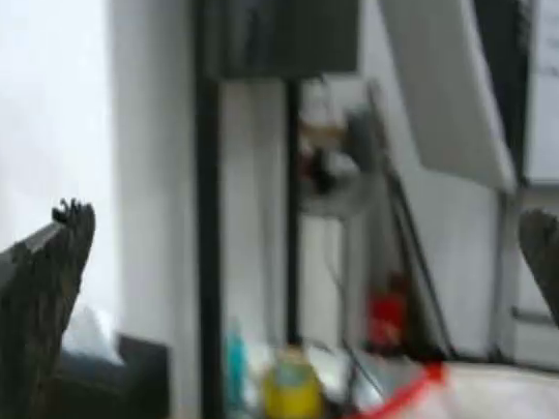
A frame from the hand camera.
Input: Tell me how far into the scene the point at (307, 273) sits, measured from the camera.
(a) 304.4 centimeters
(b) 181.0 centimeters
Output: (b)
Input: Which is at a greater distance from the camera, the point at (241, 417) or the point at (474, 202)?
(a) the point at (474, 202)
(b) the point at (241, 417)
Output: (a)
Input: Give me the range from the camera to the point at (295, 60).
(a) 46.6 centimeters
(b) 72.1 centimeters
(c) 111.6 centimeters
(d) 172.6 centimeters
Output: (c)
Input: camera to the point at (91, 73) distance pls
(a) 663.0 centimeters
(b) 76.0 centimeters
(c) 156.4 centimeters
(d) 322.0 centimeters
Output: (b)
